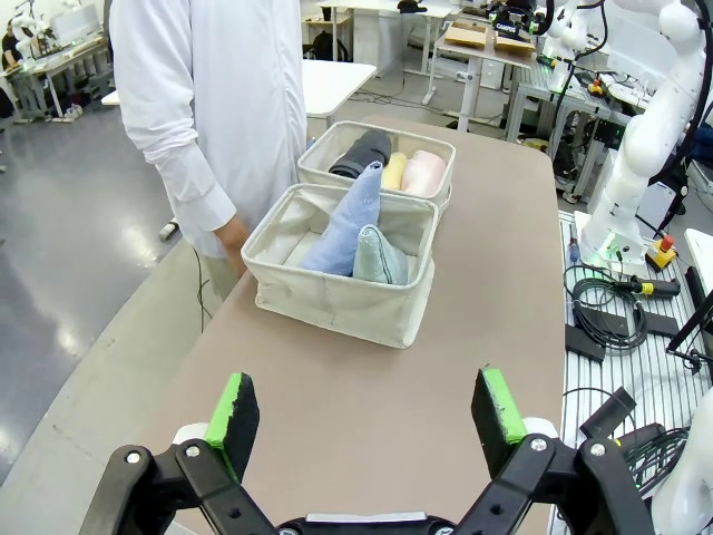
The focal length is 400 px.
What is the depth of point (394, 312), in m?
0.580
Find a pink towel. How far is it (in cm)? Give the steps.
Position in the image: (425, 172)
Opposite edges: (405, 168), (442, 180)
Span in pixels = sqrt((442 - 405)^2 + (180 - 168)^2) = 39 px
Actual span: about 8.2 cm
Depth = focal length * actual span / span in pixels = 400 * 8.2 / 39 = 84.1 cm
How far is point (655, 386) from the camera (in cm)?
71.5
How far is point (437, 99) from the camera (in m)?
3.736
